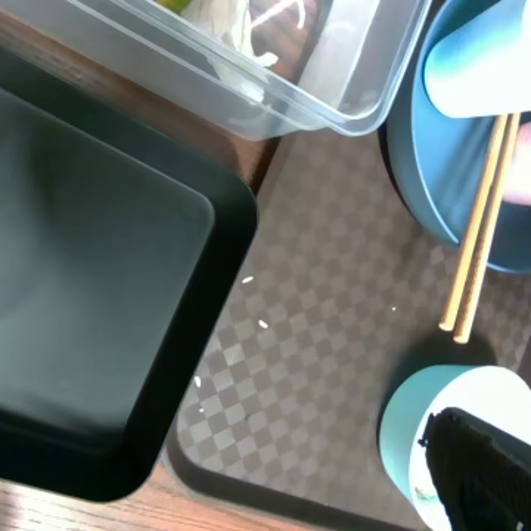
To reach the blue plate at 435,142, does the black tray at 36,233 need to go left or right, judging by the image?
=> right
Looking at the frame, which way is the blue plate at 435,142 from the black tray at 36,233, up or down?
=> up
Does moving the gripper forward 43 cm result in the fingertips stopping short of the black tray at 36,233?
=> no
